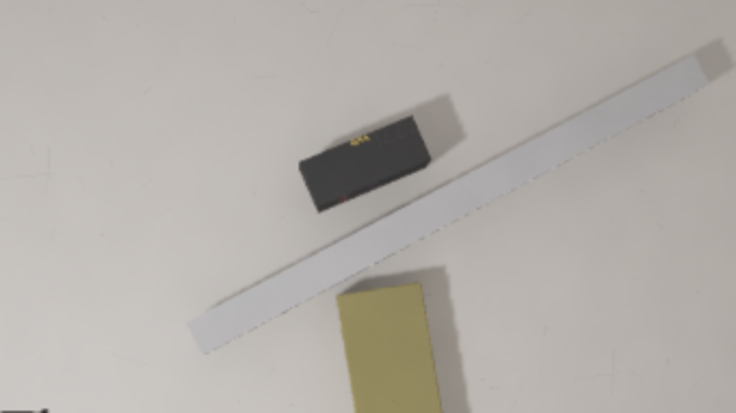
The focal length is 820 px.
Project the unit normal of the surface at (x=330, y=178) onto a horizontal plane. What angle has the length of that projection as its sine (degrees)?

0 deg

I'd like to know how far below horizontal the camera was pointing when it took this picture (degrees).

81 deg

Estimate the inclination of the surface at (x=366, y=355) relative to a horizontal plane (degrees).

0 deg

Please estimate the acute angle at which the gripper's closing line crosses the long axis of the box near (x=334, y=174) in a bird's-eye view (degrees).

25 deg

